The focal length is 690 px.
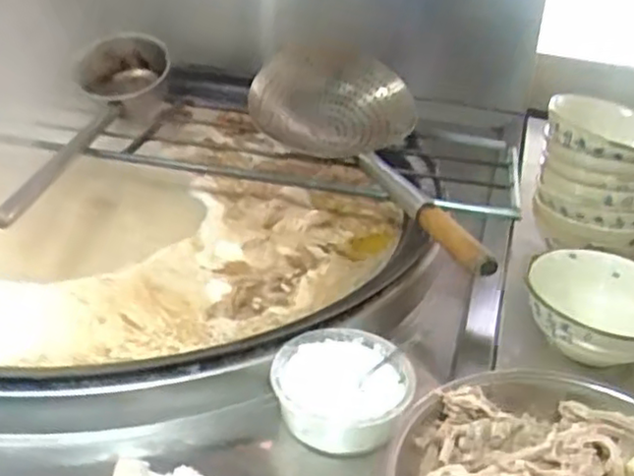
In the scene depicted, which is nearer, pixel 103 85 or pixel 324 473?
pixel 324 473

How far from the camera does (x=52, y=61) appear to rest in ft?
3.190

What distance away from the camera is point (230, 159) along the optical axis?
97.8 cm

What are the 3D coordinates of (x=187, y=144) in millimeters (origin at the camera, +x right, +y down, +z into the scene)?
(-185, -134, 994)

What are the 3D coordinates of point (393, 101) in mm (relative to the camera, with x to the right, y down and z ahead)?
(90, -161, 818)

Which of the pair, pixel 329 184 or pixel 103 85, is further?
pixel 103 85

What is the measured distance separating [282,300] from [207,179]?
0.811 ft

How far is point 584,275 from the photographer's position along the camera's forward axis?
0.663 meters

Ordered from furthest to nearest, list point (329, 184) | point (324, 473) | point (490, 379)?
point (329, 184), point (324, 473), point (490, 379)

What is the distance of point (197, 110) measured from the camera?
3.299 ft

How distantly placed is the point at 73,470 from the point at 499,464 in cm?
42.5

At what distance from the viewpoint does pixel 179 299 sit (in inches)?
32.04

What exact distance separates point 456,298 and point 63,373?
1.396ft

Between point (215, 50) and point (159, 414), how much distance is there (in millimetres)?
557

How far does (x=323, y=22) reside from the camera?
0.848m

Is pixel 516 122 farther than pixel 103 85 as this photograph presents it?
No

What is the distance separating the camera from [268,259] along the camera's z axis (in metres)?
0.863

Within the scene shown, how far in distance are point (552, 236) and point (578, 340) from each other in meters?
0.122

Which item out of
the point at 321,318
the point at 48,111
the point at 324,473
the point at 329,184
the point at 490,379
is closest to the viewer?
the point at 490,379

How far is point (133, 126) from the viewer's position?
1.009m

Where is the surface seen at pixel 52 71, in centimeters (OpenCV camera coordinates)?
(-37.1, -23.4, 98.0)

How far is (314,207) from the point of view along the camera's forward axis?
0.923 meters

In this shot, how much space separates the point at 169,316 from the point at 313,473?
252mm
